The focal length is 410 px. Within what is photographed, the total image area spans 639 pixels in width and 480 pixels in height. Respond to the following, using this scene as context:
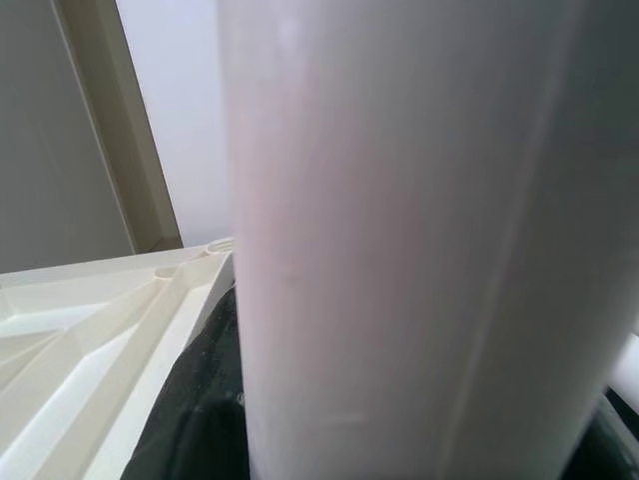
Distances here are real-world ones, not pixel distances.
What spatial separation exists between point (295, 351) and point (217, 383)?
0.015m

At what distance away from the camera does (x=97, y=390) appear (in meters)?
0.292

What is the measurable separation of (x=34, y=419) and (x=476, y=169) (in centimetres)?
34.2

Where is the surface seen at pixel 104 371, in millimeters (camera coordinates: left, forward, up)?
(170, 317, -107)

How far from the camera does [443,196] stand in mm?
48

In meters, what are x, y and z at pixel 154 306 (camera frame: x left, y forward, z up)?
(0.161, 0.394, -0.069)

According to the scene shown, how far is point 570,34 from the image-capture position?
43 millimetres

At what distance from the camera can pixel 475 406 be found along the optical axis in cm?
6.1

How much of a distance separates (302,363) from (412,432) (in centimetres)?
2.0

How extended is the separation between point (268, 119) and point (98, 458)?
24.4cm

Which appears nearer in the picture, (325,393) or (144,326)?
(325,393)

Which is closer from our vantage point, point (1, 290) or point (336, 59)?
point (336, 59)

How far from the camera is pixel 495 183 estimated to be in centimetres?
4.7

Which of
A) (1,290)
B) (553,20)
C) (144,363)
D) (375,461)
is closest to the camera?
(553,20)

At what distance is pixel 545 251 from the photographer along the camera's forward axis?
51mm

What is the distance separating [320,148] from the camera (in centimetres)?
5.0

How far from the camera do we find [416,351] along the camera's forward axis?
56 millimetres

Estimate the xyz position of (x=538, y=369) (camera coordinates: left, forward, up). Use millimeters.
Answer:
(-32, 59, -20)

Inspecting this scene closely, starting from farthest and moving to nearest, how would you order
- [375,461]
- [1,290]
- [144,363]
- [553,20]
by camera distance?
[1,290], [144,363], [375,461], [553,20]

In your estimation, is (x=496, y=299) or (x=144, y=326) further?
(x=144, y=326)

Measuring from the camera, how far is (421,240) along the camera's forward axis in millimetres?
50

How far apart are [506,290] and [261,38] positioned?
4.5 centimetres
